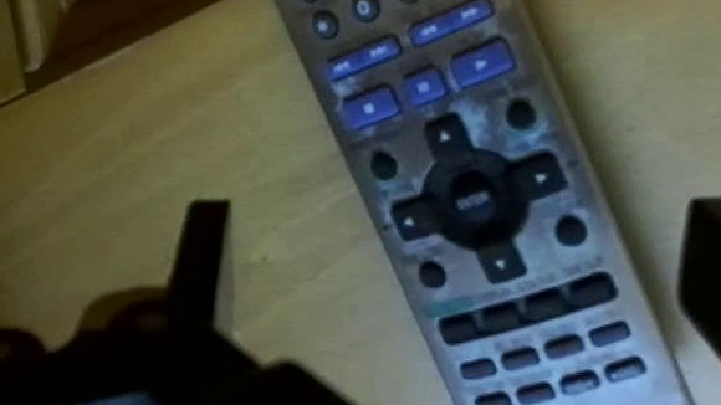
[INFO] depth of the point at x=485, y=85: 19.5 cm
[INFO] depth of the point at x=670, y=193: 20.3 cm
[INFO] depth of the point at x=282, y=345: 25.2 cm
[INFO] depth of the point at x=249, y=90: 22.5 cm
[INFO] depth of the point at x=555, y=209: 20.2 cm
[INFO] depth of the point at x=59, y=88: 24.5 cm
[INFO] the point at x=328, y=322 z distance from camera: 24.4 cm
